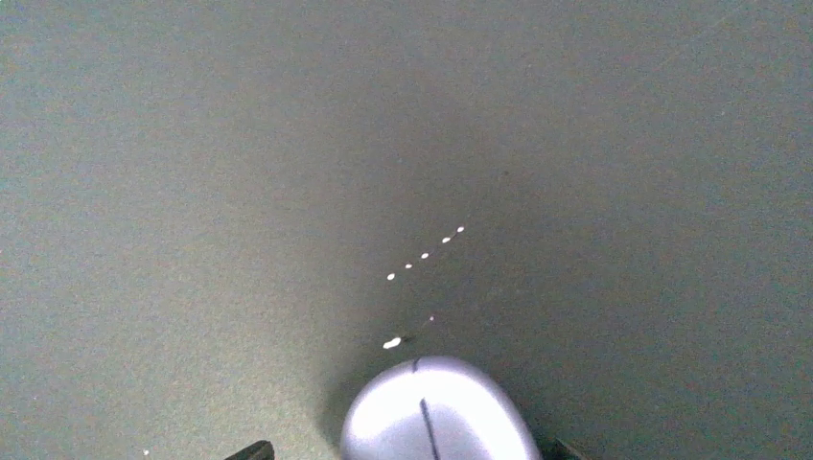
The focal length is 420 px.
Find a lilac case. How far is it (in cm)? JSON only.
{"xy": [436, 413], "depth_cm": 10.0}
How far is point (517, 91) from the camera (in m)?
0.14
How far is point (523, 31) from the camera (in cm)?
14.6
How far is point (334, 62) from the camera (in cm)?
16.1
